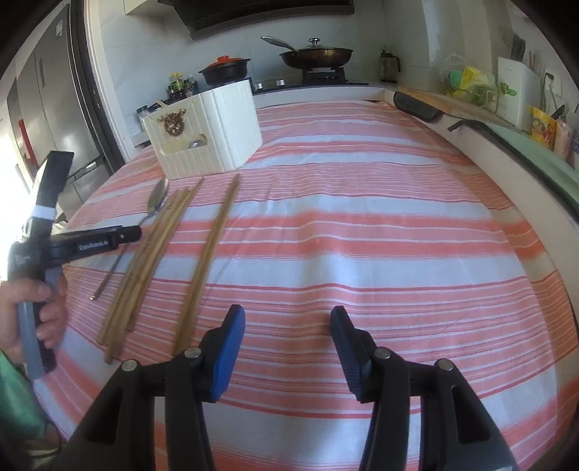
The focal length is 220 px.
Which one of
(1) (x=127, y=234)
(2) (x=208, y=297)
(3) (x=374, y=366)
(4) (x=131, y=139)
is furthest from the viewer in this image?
(4) (x=131, y=139)

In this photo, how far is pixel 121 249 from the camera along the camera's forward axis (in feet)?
0.720

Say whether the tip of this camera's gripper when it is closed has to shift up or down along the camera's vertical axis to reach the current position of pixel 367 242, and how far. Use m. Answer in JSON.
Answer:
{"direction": "up", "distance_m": 0.043}

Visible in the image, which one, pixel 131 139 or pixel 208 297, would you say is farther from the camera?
pixel 131 139

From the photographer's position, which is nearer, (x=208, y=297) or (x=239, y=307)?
(x=239, y=307)

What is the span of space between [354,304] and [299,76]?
130.9 centimetres

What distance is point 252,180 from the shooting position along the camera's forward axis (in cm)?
26.9

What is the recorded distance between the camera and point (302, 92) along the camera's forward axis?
598 mm

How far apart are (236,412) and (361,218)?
0.177 meters

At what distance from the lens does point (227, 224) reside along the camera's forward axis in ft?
0.701

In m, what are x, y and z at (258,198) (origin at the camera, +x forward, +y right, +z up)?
(0.237, -0.030, 0.056)

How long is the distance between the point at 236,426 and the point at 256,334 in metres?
0.059

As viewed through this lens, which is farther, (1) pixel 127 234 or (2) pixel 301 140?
(2) pixel 301 140

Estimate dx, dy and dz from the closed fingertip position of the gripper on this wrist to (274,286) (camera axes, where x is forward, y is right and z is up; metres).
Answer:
(0.026, -0.009, 0.011)

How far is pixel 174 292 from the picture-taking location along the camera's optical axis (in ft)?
0.536

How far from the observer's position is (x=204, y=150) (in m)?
0.279

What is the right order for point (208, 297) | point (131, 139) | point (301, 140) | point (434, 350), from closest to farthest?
point (434, 350), point (208, 297), point (301, 140), point (131, 139)

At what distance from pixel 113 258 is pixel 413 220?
1.085 feet

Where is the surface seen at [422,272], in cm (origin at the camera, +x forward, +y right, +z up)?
(13.9, 10.0, -1.6)

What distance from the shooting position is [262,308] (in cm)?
14.4

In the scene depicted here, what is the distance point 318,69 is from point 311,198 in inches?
34.54

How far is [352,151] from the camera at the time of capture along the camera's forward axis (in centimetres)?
28.8

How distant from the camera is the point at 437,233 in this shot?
16.1 centimetres

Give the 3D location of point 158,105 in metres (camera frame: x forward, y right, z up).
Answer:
(0.745, -0.590, 0.672)

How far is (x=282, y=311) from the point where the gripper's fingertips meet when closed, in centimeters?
1.2

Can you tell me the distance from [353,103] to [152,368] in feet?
2.411

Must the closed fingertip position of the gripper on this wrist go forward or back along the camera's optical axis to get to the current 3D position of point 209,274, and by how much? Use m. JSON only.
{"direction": "forward", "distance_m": 0.042}
